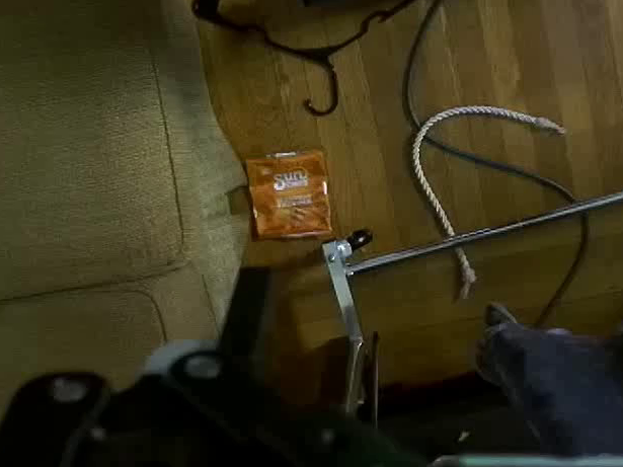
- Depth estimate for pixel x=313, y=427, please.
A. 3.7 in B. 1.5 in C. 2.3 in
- A
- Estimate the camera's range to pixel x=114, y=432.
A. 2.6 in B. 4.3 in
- B
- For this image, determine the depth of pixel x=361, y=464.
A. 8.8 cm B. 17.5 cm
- A
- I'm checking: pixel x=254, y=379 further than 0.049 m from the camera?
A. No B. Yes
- B
